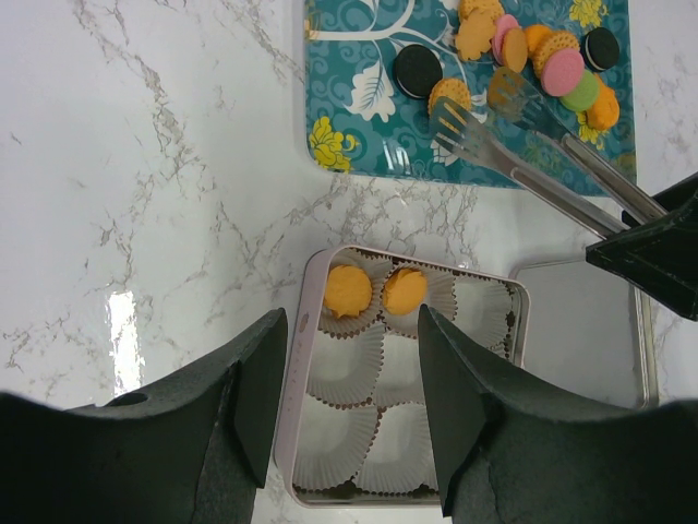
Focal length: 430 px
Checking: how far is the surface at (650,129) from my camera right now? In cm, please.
Its depth is about 50.8 centimetres.
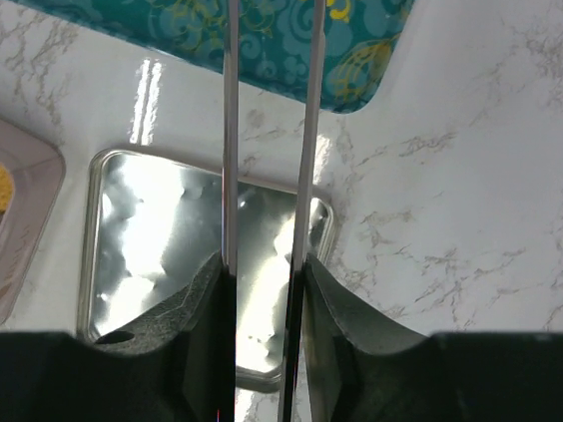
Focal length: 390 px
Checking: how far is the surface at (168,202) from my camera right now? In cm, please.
Its depth is about 29.5 centimetres.
